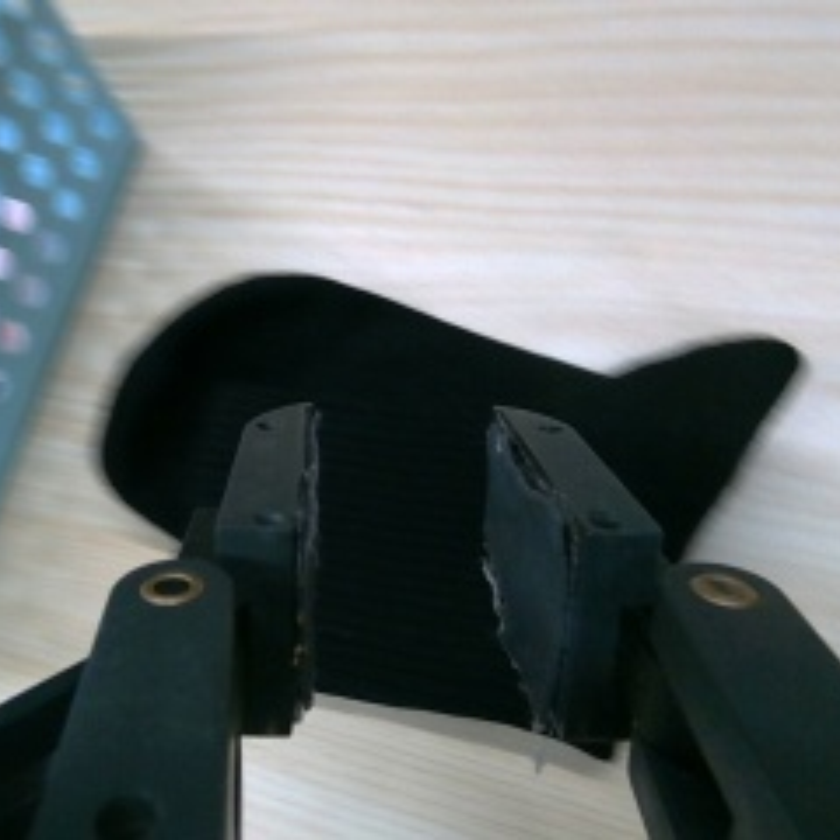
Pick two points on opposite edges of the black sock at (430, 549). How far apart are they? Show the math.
Physical size ~ 9.4 cm
Edge pixels: (409, 706), (461, 331)
Size in the image = sqrt((461 - 409)**2 + (706 - 331)**2) = 379 px
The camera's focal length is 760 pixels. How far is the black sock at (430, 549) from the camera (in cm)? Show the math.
Distance = focal length * physical size / size in the image = 760 * 9.4 / 379 = 18.8 cm
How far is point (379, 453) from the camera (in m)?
0.192
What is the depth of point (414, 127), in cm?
23.2
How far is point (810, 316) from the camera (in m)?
0.180
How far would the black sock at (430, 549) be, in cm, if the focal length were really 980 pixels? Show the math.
Distance = focal length * physical size / size in the image = 980 * 9.4 / 379 = 24.3 cm
